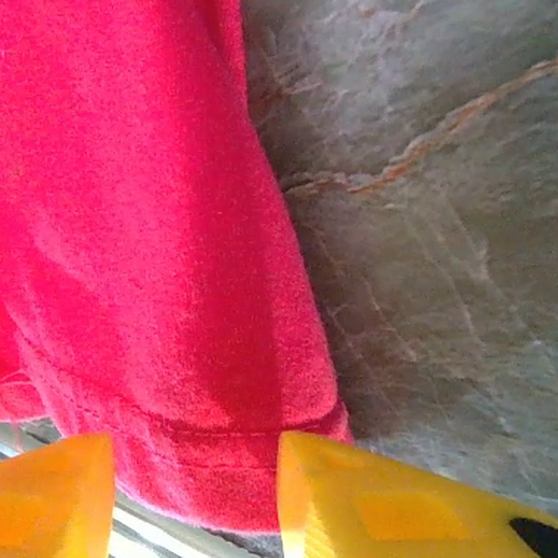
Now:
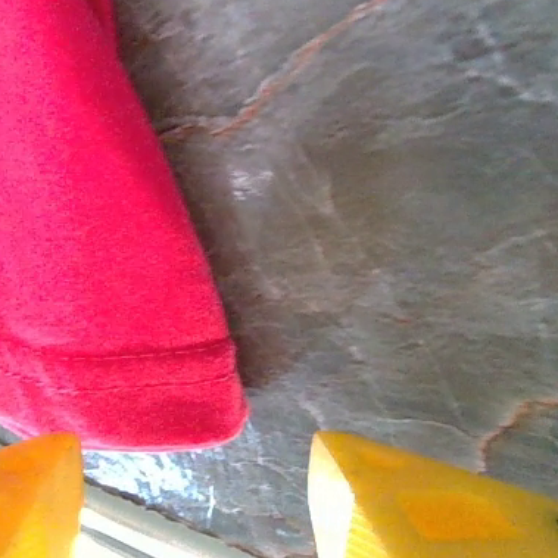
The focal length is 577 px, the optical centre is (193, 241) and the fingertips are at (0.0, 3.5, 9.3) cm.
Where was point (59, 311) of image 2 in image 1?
[172, 378]
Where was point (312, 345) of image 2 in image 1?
[452, 411]
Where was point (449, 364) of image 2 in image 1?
out of view
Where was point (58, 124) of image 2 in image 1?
[180, 178]
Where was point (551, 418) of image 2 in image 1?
out of view
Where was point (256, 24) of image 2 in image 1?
[410, 80]
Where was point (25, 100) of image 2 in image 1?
[147, 151]
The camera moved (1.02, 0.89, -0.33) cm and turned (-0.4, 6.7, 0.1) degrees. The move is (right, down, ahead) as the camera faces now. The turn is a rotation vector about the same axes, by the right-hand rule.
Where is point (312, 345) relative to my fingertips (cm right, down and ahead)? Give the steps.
Same point in image 1: (452, 411)
Lens distortion: small
With the camera's turn undone = (452, 411) rotated by (0.4, -6.7, -0.1) degrees = (374, 399)
Disparity in x = 374 − 312 = 62 px
Pixels from centre = 374 − 193 = 181 px
Depth = (focal length × move right − pixels from centre × move ahead) / disparity = (577 × 1.02 − 181 × (-0.33)) / 62 = (588.54 − (-59.73)) / 62 = 648.27 / 62 = 10.5 cm
Right of the camera = (x − centre x) × depth / focal length = (312 − 193) × 10.5 / 577 = 2.2 cm
Down from the camera = (y − centre y) × depth / focal length = (345 − 241) × 10.5 / 577 = 1.9 cm
From the fingertips = (right, down, depth) − fingertips = (2.2, 1.9, 10.5) − (0.0, 3.5, 9.3) = (2.2, -1.6, 1.2) cm
Is that point where the fingertips would close? no
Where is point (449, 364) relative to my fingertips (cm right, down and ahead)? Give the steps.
Same point in image 1: out of view, so can't triangulate
Depth ≈ 8.8 cm
Right of the camera = (x − centre x) × depth / focal length = (449 − 193) × 8.8 / 577 = 3.9 cm
Down from the camera = (y − centre y) × depth / focal length = (364 − 241) × 8.8 / 577 = 1.9 cm
From the fingertips = (right, down, depth) − fingertips = (3.9, 1.9, 8.8) − (0.0, 3.5, 9.3) = (3.9, -1.6, -0.5) cm
Is that point where the fingertips would close? maybe
